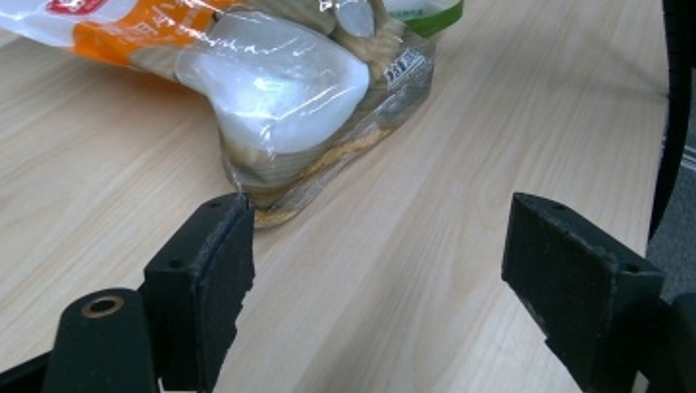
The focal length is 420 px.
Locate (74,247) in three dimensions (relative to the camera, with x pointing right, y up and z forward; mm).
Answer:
(-113, -21, 170)

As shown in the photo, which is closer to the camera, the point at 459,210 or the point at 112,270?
the point at 112,270

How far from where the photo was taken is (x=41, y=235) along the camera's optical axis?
0.563 feet

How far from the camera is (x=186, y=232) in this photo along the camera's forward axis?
0.080m

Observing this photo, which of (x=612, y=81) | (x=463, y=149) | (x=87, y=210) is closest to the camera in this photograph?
(x=87, y=210)

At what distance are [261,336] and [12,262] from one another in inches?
4.14

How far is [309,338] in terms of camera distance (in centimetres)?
15.6

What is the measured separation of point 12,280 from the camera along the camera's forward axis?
0.159 meters

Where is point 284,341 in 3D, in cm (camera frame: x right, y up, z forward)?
(-2.4, -5.4, 15.5)

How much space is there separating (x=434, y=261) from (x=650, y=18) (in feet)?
0.958

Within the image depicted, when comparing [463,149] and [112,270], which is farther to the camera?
[463,149]

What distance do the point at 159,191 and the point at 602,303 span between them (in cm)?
17.7

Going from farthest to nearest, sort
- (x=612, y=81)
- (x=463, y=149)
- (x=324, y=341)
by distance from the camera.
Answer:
(x=612, y=81)
(x=463, y=149)
(x=324, y=341)

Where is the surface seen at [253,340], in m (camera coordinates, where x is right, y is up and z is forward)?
(-0.035, -0.053, 0.154)

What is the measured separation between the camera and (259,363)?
15.0cm

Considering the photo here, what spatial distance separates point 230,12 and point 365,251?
5.34 inches

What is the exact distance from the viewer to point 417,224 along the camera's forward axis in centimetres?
19.1

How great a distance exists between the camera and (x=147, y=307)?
6.7 centimetres

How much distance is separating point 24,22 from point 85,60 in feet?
0.143

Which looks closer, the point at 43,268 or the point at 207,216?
the point at 207,216

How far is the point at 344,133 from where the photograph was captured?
0.645 feet

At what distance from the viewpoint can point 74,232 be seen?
174 millimetres

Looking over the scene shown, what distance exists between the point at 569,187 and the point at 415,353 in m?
0.121
